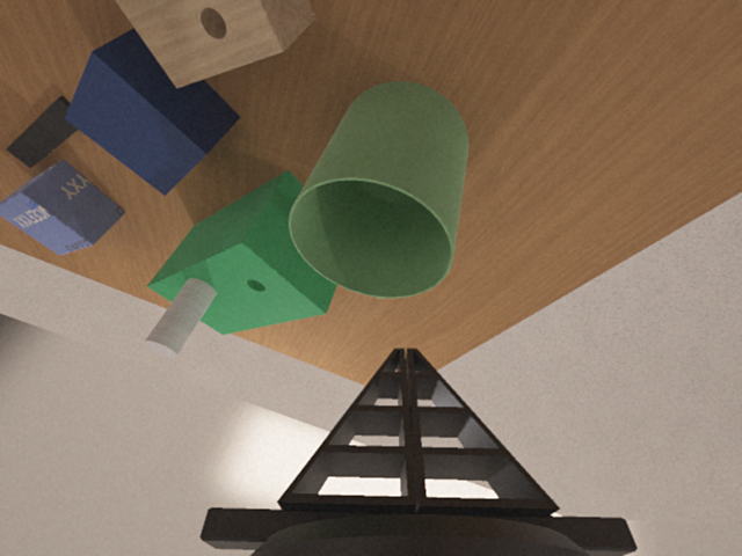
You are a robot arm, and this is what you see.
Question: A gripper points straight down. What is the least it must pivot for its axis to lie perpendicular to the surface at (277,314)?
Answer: 0 deg

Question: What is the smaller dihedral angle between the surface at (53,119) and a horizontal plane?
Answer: 0 deg

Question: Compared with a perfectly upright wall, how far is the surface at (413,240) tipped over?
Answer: 0 deg

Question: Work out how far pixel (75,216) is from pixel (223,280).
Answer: 18 cm

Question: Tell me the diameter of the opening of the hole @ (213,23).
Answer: 1 cm

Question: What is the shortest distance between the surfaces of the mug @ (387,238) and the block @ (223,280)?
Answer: 4 cm

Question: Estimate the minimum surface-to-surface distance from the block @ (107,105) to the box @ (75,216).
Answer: 12 cm

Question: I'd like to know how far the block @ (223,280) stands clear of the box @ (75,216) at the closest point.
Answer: 7 cm

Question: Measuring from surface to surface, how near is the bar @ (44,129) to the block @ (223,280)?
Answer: 11 cm

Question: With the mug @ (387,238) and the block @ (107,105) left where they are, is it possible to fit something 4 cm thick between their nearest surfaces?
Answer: yep

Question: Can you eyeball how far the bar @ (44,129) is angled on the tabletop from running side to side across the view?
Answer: 29 deg

